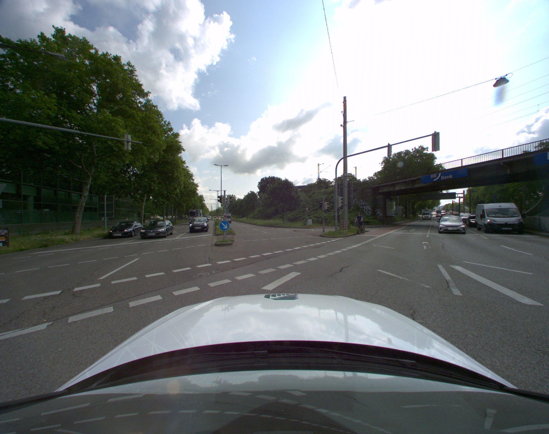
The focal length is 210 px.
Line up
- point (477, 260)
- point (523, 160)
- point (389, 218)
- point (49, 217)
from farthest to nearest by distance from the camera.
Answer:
point (49, 217) → point (389, 218) → point (523, 160) → point (477, 260)

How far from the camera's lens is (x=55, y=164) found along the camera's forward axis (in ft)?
53.6

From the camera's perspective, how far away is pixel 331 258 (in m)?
7.68

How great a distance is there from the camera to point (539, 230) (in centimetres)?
1463

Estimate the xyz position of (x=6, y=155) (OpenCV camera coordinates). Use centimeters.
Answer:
(-1862, -405, 1407)

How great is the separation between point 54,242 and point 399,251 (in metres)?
18.5

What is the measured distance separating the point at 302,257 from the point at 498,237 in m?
14.8

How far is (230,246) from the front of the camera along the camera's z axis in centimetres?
1128

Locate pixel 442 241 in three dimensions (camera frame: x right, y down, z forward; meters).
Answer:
(9.70, 1.47, 12.14)

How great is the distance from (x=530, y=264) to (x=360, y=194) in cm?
3297

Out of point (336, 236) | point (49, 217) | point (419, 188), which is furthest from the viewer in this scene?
point (49, 217)

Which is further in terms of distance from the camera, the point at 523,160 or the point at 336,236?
the point at 523,160

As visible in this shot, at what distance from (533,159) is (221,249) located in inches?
1016

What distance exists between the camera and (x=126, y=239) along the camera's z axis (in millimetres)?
16493

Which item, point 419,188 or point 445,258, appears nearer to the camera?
point 445,258

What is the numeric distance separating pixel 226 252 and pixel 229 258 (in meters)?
1.49

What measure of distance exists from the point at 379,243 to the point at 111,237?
21185mm

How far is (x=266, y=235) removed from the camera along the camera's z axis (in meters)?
18.0

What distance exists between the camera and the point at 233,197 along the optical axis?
1654cm

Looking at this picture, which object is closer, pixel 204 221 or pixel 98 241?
pixel 98 241

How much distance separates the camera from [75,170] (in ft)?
68.1

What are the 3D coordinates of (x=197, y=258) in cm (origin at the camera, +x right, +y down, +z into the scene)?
(-318, 165, 803)

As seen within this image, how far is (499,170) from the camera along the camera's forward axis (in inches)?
789
